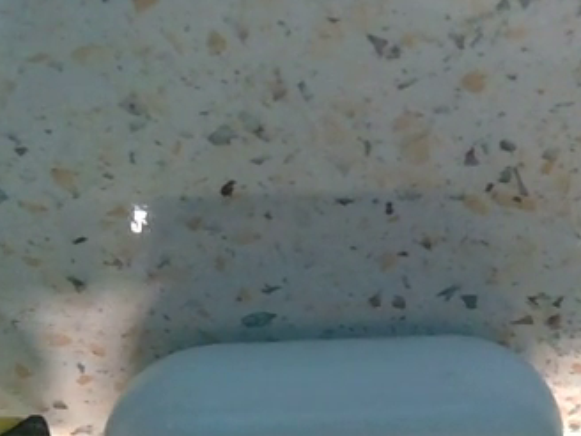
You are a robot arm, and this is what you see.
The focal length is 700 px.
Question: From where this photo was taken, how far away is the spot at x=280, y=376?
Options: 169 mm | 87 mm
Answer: 87 mm

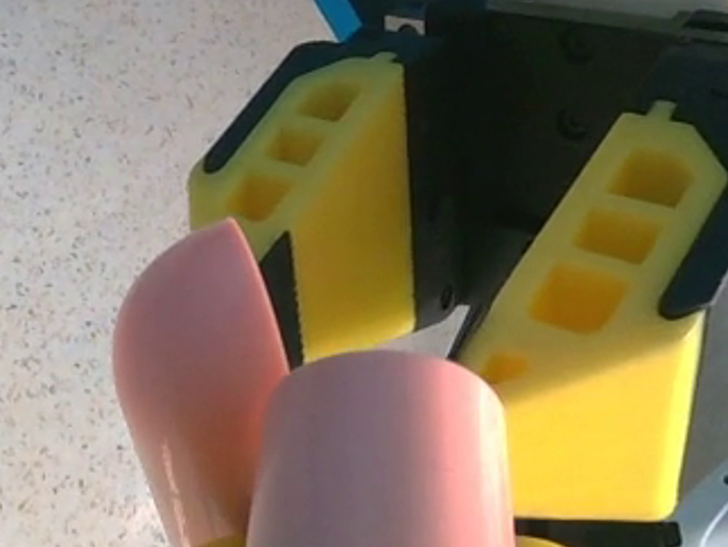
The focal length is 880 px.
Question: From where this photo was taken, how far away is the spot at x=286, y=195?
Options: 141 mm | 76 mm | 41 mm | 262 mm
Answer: 141 mm

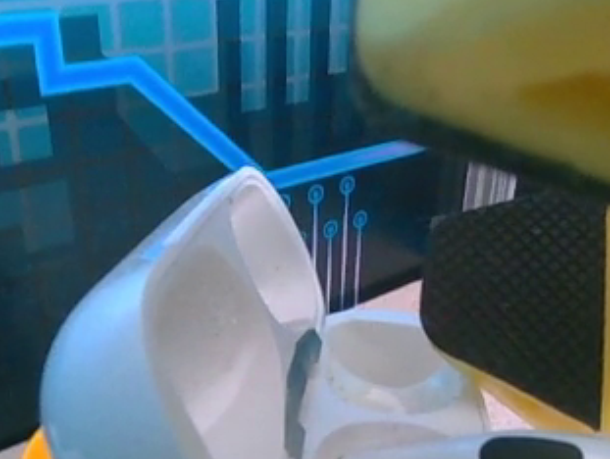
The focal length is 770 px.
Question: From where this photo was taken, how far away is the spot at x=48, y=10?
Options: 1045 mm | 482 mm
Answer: 482 mm

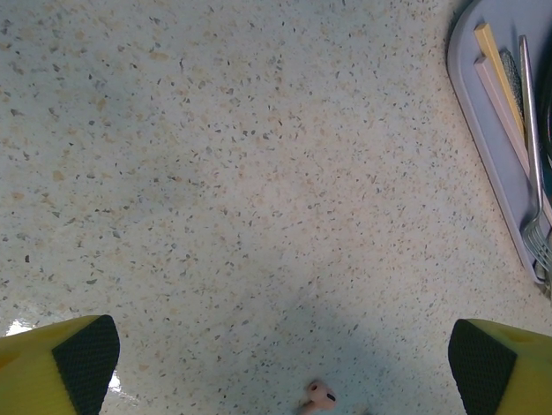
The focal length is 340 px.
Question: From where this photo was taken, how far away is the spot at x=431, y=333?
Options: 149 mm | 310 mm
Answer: 310 mm

